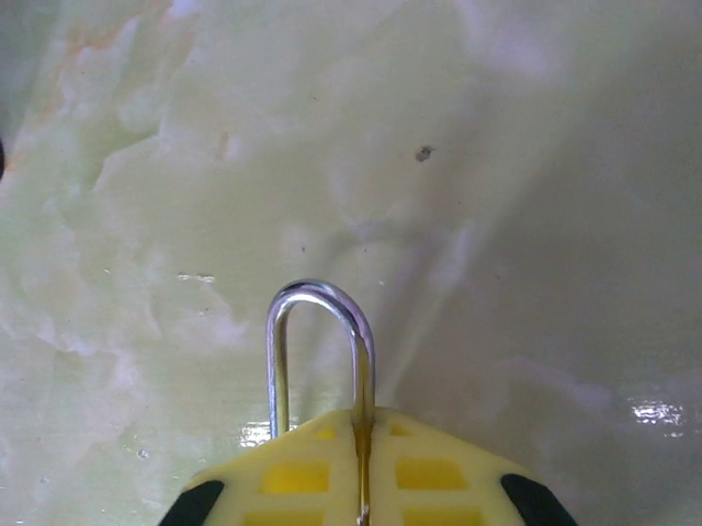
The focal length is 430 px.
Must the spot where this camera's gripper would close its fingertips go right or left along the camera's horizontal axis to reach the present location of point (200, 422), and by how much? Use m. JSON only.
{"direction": "left", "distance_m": 0.042}

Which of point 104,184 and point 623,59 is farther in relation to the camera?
point 104,184

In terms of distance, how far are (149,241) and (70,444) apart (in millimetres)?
71

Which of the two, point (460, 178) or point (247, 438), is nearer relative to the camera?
point (460, 178)

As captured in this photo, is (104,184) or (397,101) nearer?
(397,101)

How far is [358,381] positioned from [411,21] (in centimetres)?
7.4

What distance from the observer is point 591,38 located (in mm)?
76

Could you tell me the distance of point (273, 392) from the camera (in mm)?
103

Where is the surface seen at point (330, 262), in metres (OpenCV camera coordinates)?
(-0.005, 0.000, 0.096)

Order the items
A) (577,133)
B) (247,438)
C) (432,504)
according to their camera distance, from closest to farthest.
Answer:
(432,504), (577,133), (247,438)

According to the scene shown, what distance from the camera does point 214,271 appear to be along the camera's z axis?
106 millimetres

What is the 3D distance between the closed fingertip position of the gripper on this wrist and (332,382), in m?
0.013

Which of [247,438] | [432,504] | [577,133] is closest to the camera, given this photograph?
[432,504]

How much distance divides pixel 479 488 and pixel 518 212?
50 millimetres

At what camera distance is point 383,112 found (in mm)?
89

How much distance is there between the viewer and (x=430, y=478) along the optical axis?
72 mm

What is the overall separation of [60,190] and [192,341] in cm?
5.8

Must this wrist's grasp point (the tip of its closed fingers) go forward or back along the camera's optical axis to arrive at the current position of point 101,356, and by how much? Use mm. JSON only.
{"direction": "forward", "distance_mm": 27}

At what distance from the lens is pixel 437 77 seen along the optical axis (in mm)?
85

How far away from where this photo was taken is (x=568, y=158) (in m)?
0.080

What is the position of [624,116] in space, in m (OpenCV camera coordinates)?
(0.049, -0.027, 0.076)

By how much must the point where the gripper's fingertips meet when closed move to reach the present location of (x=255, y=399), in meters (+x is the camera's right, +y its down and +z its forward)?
(-0.026, -0.003, 0.013)

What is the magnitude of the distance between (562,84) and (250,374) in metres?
0.092

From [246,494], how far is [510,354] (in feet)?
0.183

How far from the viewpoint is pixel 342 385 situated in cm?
9.8

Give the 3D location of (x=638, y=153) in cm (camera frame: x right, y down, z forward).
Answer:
(5.1, -2.0, 7.6)

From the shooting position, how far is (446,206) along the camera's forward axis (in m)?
0.087
